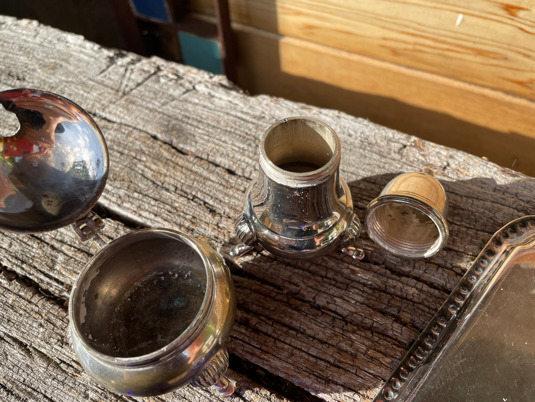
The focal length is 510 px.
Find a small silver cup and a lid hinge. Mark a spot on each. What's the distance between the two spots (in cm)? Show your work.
Small silver cup: at (153, 313), depth ≈ 16.9 cm
Lid hinge: at (90, 228), depth ≈ 17.1 cm
Difference across the image ≈ 3.5 cm
Depth difference = 17.1 - 16.9 = 0.2 cm
Total distance = sqrt(difference across the image^2 + depth difference^2) = sqrt(3.5^2 + 0.2^2) = 3.5 cm
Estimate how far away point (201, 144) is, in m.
0.216
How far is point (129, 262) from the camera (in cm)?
17.1
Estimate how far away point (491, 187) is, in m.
0.197
